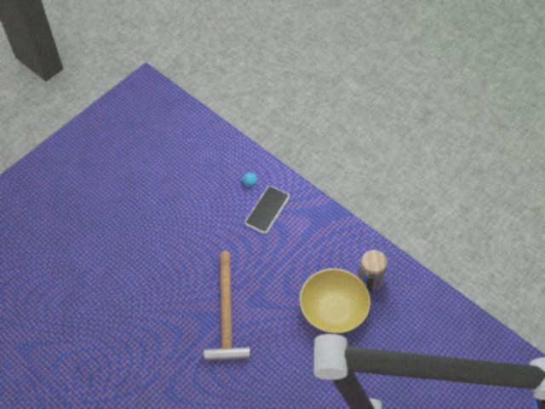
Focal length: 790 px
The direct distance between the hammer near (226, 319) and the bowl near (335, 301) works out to 0.28 m.
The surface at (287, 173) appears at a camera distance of 2.24 m.
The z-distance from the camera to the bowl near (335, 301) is 2.03 m.
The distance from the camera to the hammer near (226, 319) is 1.98 m.
